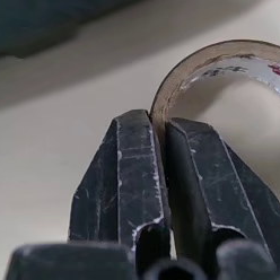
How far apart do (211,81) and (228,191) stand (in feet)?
0.192

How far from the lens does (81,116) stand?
0.121 m

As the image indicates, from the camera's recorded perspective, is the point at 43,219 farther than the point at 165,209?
Yes

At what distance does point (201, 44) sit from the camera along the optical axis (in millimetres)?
121

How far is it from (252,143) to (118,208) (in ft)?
0.218

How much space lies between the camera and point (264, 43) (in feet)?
0.380

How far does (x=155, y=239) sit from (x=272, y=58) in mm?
70

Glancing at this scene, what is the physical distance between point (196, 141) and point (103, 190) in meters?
0.031

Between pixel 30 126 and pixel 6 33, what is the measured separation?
27 millimetres

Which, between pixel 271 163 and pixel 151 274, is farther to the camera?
pixel 271 163

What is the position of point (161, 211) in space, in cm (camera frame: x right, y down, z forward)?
(0.3, 1.1, 6.8)

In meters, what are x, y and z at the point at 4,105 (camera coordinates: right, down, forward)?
(-0.038, -0.010, 0.123)

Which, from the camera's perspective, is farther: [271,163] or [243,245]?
[271,163]

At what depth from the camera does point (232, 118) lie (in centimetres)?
12.5

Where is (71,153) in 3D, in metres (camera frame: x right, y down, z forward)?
(-0.019, 0.003, 0.121)

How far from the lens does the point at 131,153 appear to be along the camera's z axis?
0.087 m

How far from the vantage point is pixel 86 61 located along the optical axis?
0.122 metres

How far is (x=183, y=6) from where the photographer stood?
12.0cm

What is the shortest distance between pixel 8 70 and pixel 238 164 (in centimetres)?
7.1

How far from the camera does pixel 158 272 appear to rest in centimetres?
6.1

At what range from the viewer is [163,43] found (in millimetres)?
120
